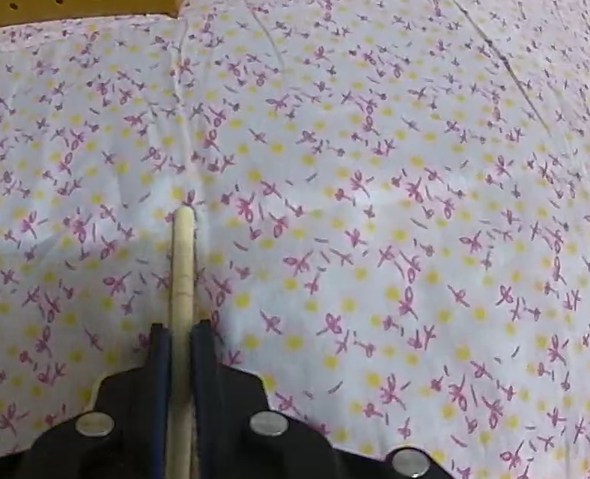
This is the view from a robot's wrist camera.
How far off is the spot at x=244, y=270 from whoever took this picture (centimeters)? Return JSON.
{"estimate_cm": 13.3}
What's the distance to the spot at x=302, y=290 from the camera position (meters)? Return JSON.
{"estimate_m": 0.131}
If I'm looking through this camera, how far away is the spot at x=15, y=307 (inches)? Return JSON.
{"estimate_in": 4.8}
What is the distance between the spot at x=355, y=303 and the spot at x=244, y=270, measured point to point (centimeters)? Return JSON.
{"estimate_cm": 3.3}
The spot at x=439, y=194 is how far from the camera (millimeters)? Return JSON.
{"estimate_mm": 150}
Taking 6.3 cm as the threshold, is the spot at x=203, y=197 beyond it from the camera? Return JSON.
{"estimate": true}
